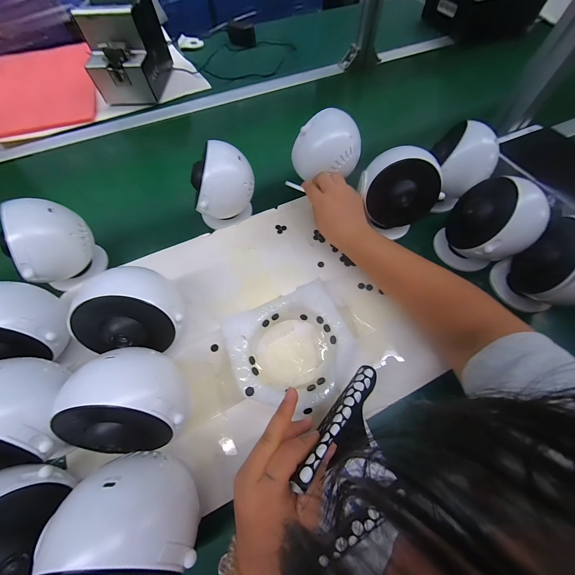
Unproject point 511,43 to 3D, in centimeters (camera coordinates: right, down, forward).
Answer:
(75.7, -82.7, 86.5)

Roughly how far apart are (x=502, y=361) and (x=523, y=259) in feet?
0.670

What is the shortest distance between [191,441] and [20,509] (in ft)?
0.433

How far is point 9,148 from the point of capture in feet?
1.797

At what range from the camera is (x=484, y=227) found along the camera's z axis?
0.327 metres

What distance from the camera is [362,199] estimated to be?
374mm

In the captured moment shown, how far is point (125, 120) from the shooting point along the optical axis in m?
0.590

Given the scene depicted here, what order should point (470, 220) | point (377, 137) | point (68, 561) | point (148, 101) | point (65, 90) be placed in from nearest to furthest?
point (68, 561) → point (470, 220) → point (148, 101) → point (65, 90) → point (377, 137)

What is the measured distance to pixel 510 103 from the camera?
43.6 centimetres

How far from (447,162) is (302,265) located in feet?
0.864

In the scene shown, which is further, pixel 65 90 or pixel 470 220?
pixel 65 90

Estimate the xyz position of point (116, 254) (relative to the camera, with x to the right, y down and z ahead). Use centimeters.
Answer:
(-77.4, -14.9, 115.7)

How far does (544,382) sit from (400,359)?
0.140m

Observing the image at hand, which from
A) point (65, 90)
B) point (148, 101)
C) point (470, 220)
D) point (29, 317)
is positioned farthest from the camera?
point (65, 90)

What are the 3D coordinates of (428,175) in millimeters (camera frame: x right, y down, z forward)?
(195, -155, 353)

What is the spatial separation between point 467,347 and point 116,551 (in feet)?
1.181

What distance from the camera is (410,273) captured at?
336 mm

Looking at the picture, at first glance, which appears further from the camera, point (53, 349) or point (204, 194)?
point (204, 194)

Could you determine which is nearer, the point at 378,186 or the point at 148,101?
the point at 378,186

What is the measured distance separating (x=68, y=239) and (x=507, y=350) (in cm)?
50.8

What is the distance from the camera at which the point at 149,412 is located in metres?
0.217

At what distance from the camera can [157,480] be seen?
0.209 m

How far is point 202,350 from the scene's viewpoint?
33.8cm
